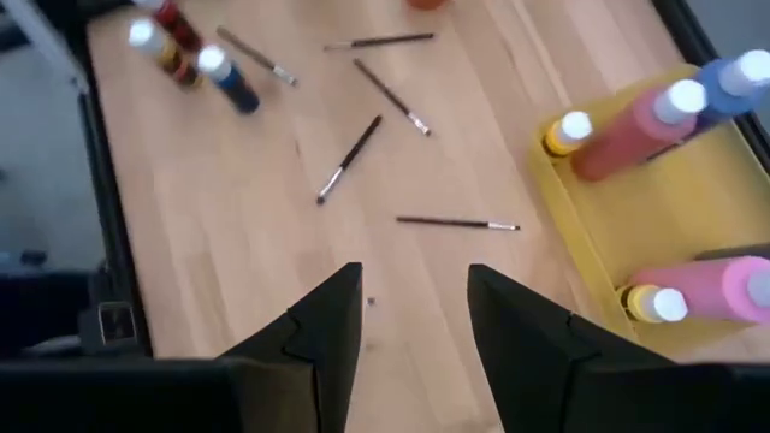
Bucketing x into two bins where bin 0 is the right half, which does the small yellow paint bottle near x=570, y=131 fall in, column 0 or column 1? column 0
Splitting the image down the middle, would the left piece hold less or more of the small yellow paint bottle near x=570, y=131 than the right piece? less
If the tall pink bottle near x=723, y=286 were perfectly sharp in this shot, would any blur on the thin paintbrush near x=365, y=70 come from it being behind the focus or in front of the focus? behind the focus
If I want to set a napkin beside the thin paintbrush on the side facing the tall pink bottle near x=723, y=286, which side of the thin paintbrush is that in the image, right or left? right
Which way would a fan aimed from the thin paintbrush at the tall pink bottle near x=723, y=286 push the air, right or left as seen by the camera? right
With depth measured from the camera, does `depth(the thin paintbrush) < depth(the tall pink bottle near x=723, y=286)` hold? no
